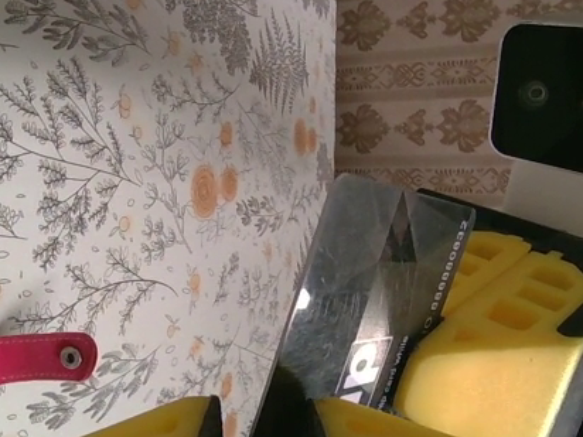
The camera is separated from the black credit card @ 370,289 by 3.9 inches.
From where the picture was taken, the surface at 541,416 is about 4.6 inches away.
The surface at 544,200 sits 7.1 inches from the camera.
